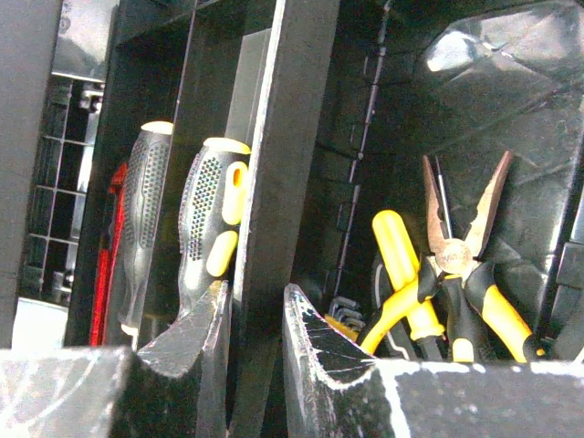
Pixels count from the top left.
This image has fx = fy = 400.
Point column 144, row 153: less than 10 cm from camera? No
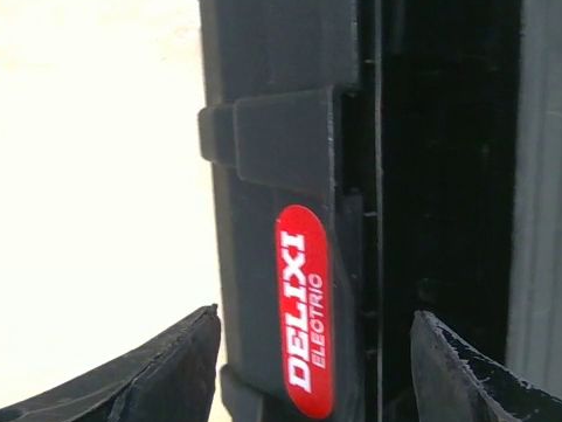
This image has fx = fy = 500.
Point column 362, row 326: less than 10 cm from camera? No
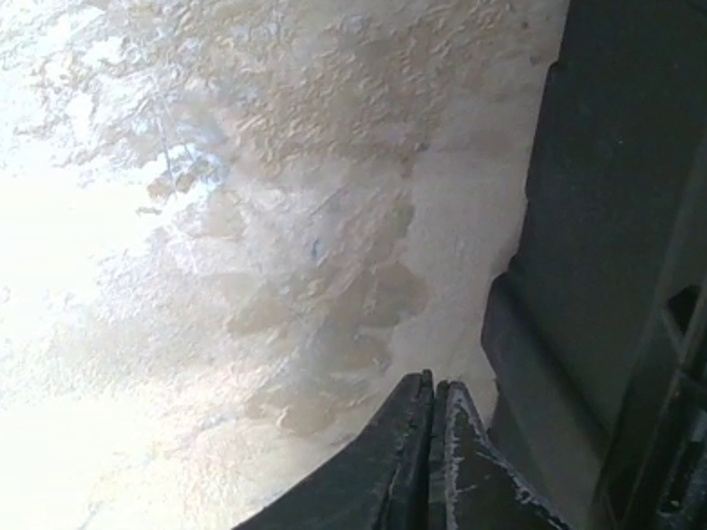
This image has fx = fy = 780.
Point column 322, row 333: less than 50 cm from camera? Yes
